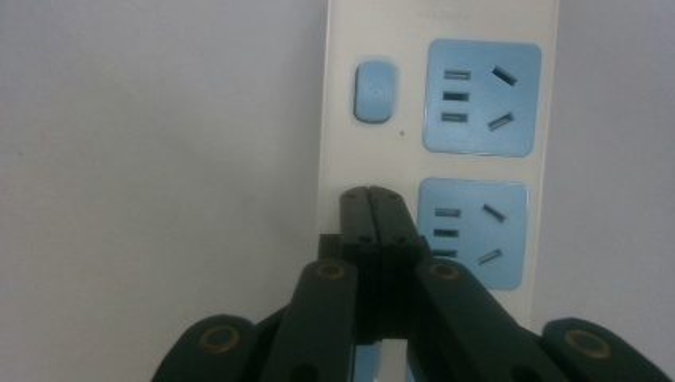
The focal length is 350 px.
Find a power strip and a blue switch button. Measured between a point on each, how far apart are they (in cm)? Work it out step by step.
Power strip: at (343, 120), depth: about 10.7 cm
Blue switch button: at (374, 91), depth: about 10.4 cm
Gap in the image plane: about 1.3 cm
Depth gap = 10.7 - 10.4 = 0.3 cm
Total distance = sqrt(gap in the image plane^2 + depth gap^2) = sqrt(1.3^2 + 0.3^2) = 1.3 cm
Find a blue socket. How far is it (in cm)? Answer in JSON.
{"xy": [475, 231], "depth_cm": 10.8}
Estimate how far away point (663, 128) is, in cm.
13.4
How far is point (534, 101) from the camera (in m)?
0.10
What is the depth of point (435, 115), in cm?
10.6
